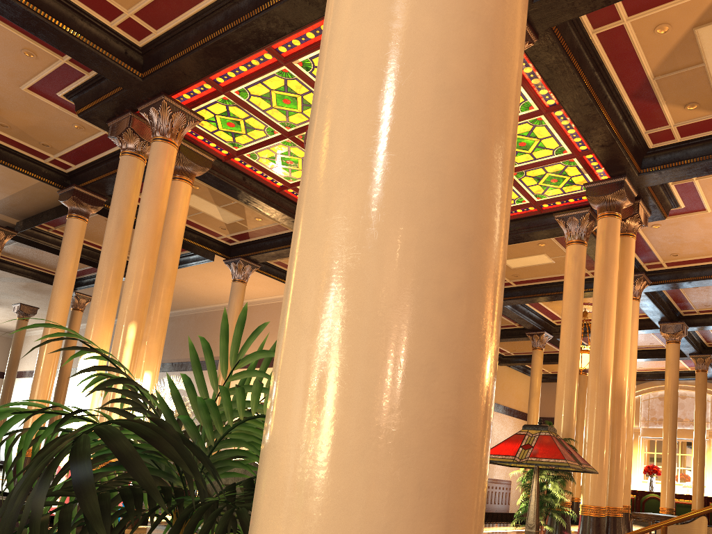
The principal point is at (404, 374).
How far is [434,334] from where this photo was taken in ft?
2.65

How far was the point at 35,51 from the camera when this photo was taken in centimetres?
811

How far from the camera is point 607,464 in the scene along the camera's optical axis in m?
8.81

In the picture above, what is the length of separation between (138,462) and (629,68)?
8.10 m

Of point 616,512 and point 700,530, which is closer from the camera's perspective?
point 616,512

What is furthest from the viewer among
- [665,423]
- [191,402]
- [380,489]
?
[665,423]

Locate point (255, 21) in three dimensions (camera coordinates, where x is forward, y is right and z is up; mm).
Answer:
(6740, -1706, 3941)

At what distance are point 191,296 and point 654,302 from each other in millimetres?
14381

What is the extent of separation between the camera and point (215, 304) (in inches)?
826

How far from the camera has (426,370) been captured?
0.80m

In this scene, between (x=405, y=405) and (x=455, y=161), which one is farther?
(x=455, y=161)

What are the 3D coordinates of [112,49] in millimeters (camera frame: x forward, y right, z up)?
(7668, -3744, 4122)

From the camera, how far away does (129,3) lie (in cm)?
707

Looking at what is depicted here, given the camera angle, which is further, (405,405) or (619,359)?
(619,359)

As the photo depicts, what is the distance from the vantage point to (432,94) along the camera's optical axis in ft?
2.81

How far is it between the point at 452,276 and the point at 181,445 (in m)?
0.58

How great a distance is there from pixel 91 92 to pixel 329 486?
33.2 feet

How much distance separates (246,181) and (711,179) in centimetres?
793

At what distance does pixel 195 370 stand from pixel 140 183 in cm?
891

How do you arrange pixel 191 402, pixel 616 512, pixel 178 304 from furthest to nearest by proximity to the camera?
pixel 178 304
pixel 616 512
pixel 191 402

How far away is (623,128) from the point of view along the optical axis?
8.37 metres

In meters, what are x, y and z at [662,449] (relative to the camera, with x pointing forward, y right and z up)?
(16.13, 6.95, -2.00)

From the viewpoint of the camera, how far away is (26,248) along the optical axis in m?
16.5
